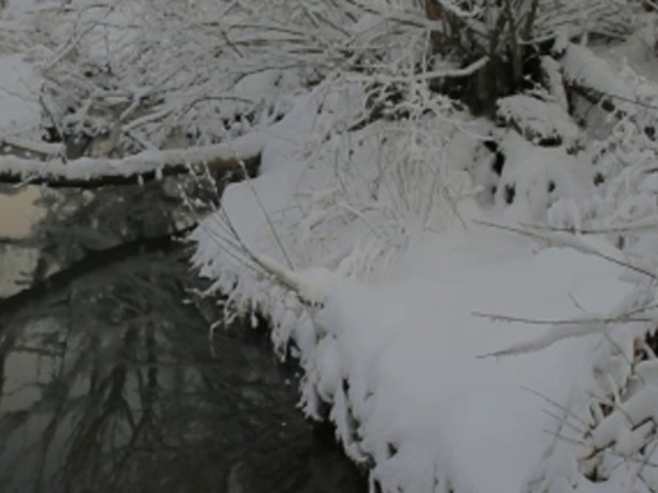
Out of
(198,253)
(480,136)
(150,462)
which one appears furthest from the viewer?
(198,253)

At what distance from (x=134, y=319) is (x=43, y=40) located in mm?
5040

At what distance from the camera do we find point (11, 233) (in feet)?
35.0

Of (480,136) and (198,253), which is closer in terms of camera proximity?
(480,136)

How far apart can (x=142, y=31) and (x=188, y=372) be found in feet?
12.4

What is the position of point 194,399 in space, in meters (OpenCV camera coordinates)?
(-1.12, 1.28, 7.43)

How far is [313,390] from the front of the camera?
687 centimetres

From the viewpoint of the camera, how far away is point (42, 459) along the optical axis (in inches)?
262

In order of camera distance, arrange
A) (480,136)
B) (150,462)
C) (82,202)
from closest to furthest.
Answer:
(150,462) < (480,136) < (82,202)

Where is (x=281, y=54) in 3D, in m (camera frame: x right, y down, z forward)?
(-0.48, -1.88, 8.81)

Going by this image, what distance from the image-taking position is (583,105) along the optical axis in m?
8.77

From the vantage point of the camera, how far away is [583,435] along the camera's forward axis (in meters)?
4.27

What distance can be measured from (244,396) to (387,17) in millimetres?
3434

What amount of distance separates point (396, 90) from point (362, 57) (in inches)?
34.5

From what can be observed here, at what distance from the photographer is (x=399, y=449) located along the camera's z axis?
5.55 meters

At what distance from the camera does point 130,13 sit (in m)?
10.5

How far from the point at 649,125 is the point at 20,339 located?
5934mm

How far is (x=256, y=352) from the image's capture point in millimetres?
8173

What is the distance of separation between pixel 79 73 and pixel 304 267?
14.1 feet

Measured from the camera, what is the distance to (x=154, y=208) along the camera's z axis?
11.7 metres

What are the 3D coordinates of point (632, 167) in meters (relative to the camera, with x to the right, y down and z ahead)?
(2.10, -0.55, 6.50)

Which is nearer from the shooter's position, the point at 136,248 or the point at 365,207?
the point at 365,207

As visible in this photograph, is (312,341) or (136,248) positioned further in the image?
(136,248)
